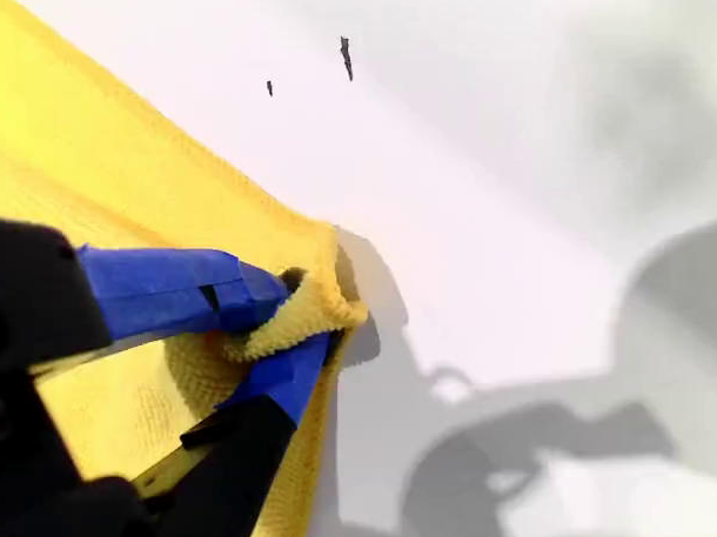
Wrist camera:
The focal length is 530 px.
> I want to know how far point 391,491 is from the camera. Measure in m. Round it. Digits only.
0.14
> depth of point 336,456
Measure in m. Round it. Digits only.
0.15
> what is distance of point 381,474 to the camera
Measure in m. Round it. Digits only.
0.14
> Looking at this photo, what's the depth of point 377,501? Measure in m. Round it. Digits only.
0.15
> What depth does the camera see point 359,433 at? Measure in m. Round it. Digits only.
0.14
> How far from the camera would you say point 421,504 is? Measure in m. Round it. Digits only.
0.14
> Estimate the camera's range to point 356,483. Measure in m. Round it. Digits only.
0.15
